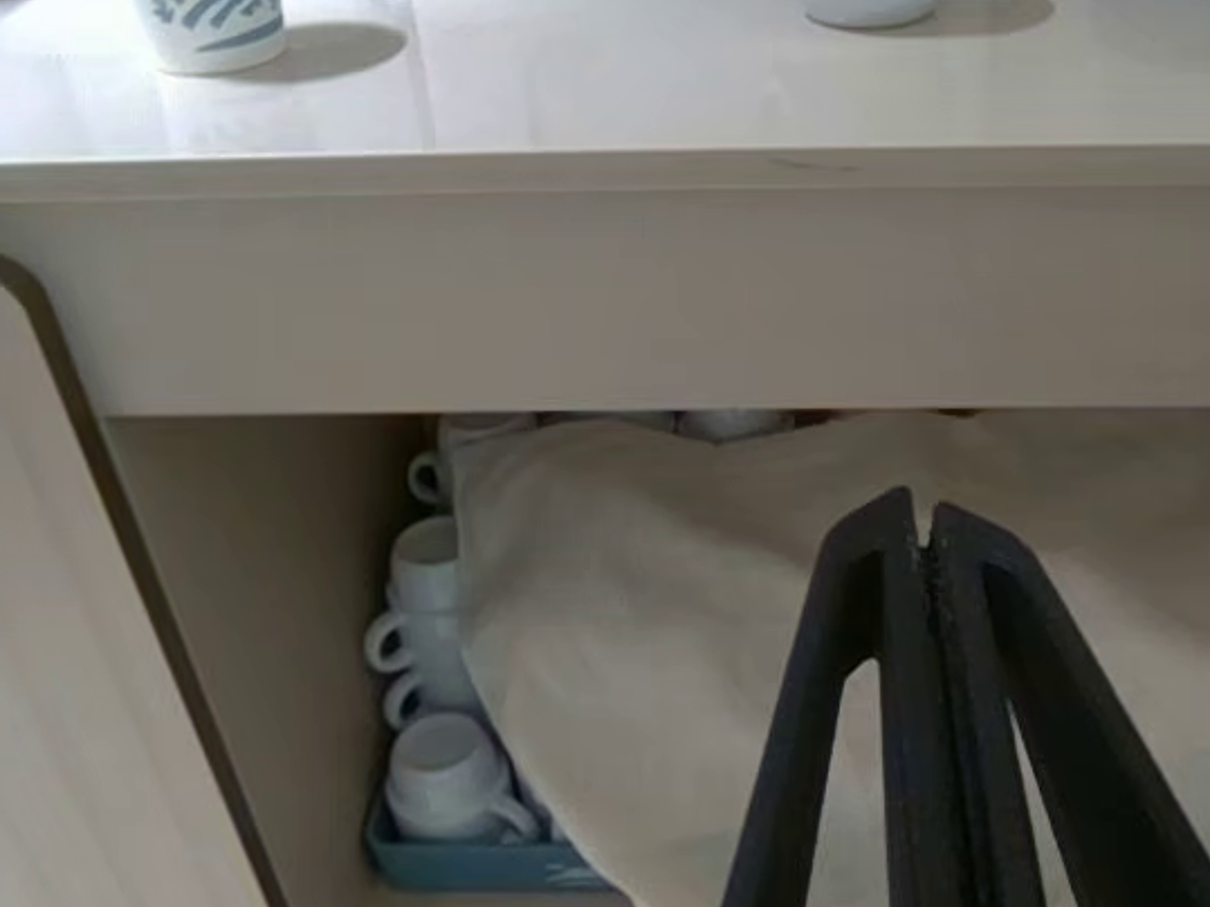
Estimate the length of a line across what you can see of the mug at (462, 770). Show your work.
Real size ≈ 7.3 cm
Edges: (462, 715), (462, 838)
Apparent size = 838 − 715 = 123 px
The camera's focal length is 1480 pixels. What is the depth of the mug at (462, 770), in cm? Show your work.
Distance = focal length × real size ÷ apparent size = 1480 × 7.3 ÷ 123 = 87.8 cm
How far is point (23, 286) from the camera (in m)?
0.55
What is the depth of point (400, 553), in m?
0.88
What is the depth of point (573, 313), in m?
0.55
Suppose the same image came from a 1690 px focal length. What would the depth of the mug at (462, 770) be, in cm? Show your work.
Distance = focal length × real size ÷ apparent size = 1690 × 7.3 ÷ 123 = 100.3 cm
